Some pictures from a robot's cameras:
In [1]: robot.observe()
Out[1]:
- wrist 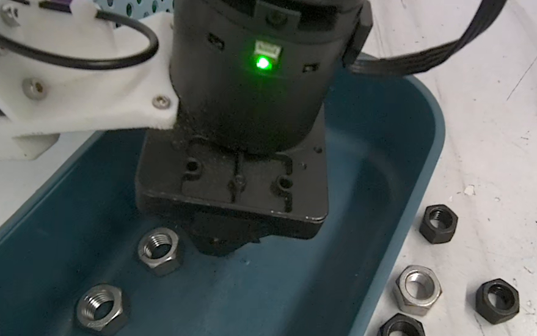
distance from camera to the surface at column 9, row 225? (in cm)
Roughly 19.2 cm.
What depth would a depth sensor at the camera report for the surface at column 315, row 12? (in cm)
Roughly 11.3 cm.
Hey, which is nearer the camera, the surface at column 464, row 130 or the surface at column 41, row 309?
The surface at column 41, row 309.
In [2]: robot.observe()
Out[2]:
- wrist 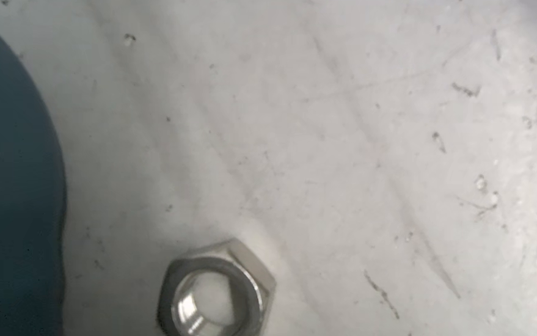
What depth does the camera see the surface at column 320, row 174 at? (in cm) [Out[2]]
Roughly 9.5 cm.
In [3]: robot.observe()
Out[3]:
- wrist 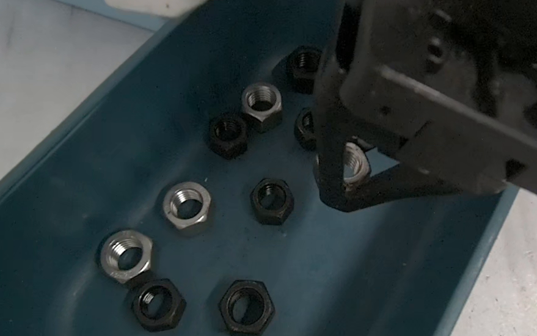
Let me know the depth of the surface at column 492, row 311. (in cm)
Roughly 19.7 cm.
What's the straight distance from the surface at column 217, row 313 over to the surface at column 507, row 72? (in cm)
Roughly 15.3 cm.
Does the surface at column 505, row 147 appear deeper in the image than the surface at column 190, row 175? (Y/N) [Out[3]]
N.
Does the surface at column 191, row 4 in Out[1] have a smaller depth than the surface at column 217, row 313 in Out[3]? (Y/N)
Y.
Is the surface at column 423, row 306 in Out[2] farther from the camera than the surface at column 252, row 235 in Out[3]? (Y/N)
N.
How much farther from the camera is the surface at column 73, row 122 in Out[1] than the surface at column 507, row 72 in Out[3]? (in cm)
5.4 cm.
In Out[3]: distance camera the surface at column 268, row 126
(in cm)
Roughly 23.7 cm.
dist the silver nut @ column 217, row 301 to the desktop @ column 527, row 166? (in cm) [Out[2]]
Roughly 7.7 cm.
